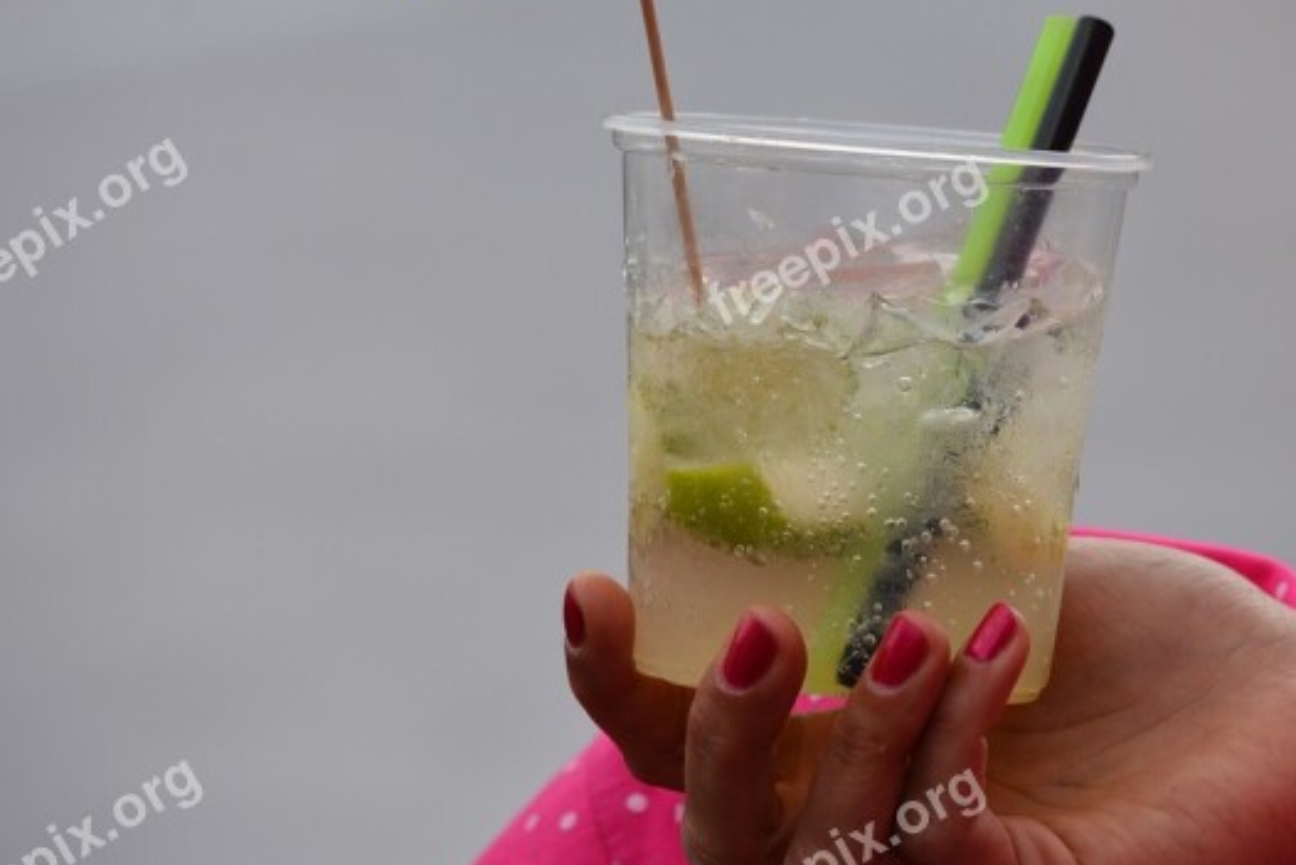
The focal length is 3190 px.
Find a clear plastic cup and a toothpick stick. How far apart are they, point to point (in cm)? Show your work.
Clear plastic cup: at (853, 378), depth ≈ 50.7 cm
Toothpick stick: at (656, 60), depth ≈ 51.2 cm
Offset in the image plane ≈ 6.0 cm
Depth offset = 51.2 - 50.7 = 0.5 cm
Straight-line distance = sqrt(offset in the image plane^2 + depth offset^2) = sqrt(6.0^2 + 0.5^2) = 6.0 cm
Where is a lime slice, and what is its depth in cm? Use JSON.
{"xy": [742, 513], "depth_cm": 50.7}
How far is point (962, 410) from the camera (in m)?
0.511
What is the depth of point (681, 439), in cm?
51.4
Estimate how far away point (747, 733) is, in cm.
49.9
